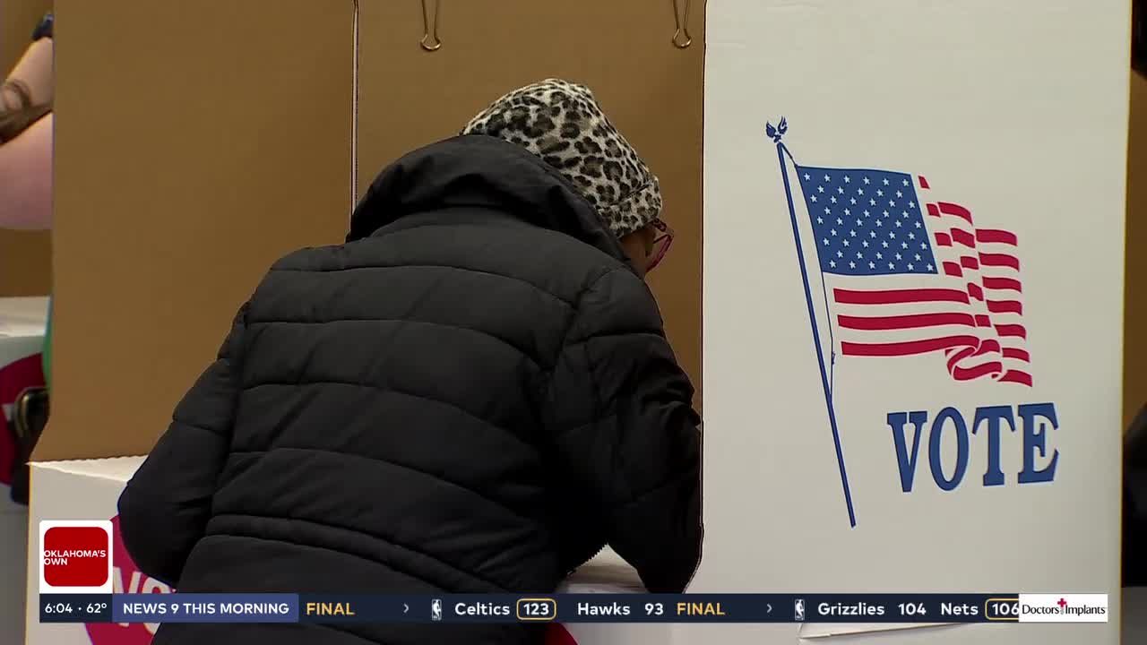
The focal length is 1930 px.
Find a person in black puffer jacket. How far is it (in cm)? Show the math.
Location: (441, 392)
Endpoints: (156, 636), (656, 219)
Apparent span = sqrt((656 - 156)^2 + (636 - 219)^2) = 651 px
Physical span ≈ 78.4 cm
Distance from the camera = focal length * physical span / apparent span = 1930 * 78.4 / 651 = 232.4 cm
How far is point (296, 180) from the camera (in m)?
3.33
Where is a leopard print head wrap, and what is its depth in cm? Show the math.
Location: (577, 150)
Endpoints: (506, 94), (659, 211)
Apparent span = sqrt((659 - 506)^2 + (211 - 94)^2) = 193 px
Physical span ≈ 26.2 cm
Distance from the camera = focal length * physical span / apparent span = 1930 * 26.2 / 193 = 262.0 cm
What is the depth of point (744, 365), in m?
2.43
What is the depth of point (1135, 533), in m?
2.60
